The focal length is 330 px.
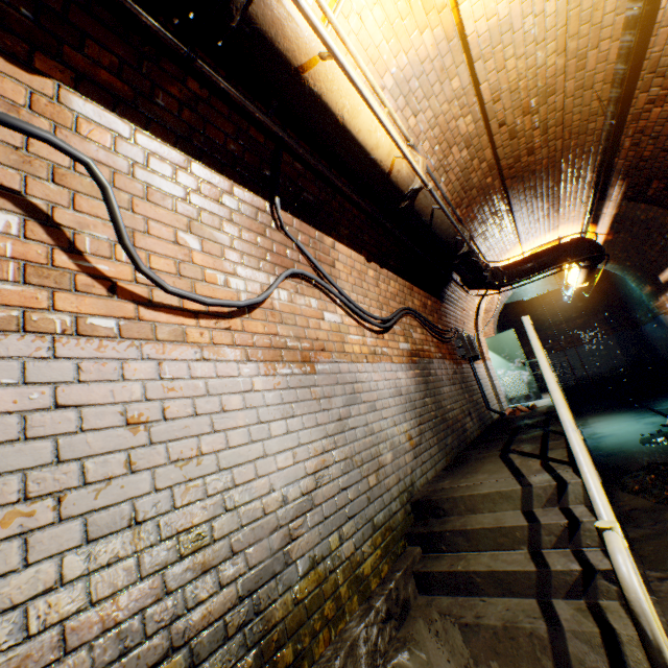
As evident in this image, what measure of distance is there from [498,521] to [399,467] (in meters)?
0.89

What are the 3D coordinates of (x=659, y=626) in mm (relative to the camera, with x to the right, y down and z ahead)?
(1049, 944, 1077)

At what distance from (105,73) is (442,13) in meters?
2.80

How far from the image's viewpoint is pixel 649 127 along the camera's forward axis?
14.8 ft

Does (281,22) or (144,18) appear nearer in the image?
(144,18)

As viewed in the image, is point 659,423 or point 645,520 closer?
point 645,520

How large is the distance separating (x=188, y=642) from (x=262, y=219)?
91.2 inches

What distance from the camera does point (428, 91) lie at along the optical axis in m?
3.41

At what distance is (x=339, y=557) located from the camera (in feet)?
6.76

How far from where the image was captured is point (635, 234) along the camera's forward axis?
758 centimetres

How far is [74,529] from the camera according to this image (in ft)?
3.64

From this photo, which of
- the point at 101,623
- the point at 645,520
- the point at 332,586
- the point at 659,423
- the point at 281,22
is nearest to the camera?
the point at 101,623

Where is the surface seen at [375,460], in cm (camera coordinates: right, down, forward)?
(34, 106, 279)

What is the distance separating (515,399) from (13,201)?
11.0 metres

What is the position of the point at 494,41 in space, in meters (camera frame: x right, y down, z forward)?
(1.49, -2.72, 3.10)

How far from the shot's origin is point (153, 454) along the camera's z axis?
1391 mm

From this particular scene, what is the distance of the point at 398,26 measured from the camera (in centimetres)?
276

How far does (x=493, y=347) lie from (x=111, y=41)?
34.9 ft

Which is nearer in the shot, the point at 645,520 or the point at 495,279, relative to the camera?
the point at 645,520

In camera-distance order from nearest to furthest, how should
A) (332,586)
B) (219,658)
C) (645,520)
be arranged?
(219,658)
(332,586)
(645,520)

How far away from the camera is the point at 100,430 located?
126 cm

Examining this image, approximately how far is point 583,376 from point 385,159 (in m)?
16.1

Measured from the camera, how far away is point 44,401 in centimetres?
116
